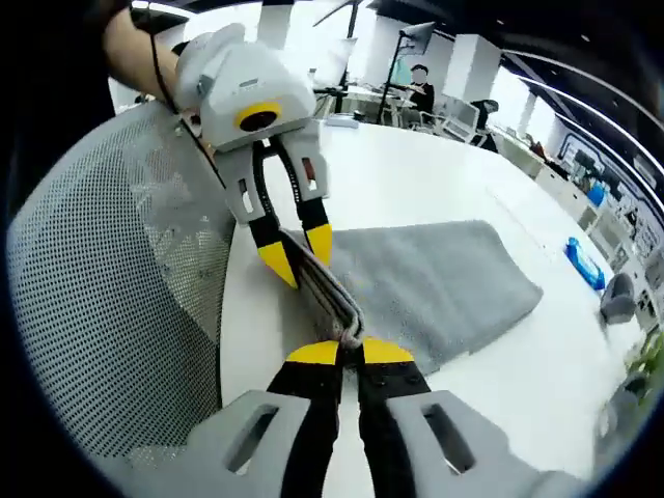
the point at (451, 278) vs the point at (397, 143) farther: point at (397, 143)
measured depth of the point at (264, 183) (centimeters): 17
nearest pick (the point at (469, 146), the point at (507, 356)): point at (507, 356)
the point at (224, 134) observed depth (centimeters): 11
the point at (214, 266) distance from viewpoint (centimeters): 21
